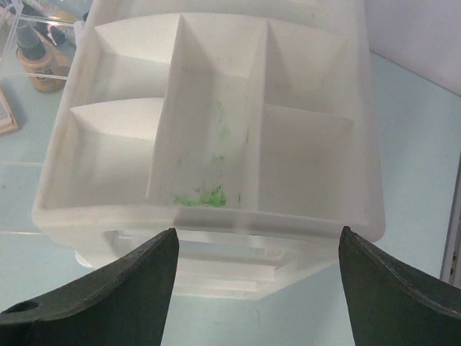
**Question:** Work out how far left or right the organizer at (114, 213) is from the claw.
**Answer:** 6.4 centimetres to the left

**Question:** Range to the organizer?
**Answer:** 15.8 centimetres

